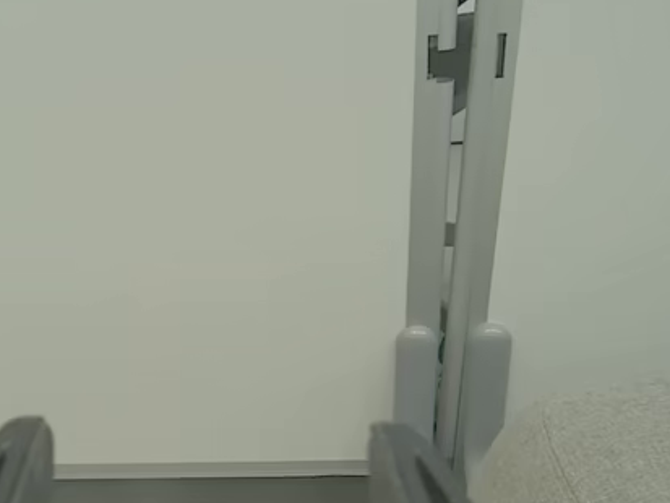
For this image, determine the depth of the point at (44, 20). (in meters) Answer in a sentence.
From the look of it, the point at (44, 20) is 0.691m from the camera.

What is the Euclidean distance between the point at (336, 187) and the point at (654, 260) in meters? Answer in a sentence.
The straight-line distance between the point at (336, 187) and the point at (654, 260) is 0.296m.

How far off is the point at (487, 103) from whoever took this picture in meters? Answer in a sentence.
Along the camera's viewing axis, the point at (487, 103) is 0.742m out.

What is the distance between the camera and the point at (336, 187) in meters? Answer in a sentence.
The point at (336, 187) is at a depth of 0.757m.

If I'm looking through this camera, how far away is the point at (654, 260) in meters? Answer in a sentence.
The distance between the lens and the point at (654, 260) is 0.795m.

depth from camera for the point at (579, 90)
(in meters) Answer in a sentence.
The photo places the point at (579, 90) at a depth of 0.742m.

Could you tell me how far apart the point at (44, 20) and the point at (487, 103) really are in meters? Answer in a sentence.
Going straight from the point at (44, 20) to the point at (487, 103) covers 0.388m.

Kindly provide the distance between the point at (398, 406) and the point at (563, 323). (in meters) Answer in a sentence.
The 3D distance between the point at (398, 406) and the point at (563, 323) comes to 0.173m.

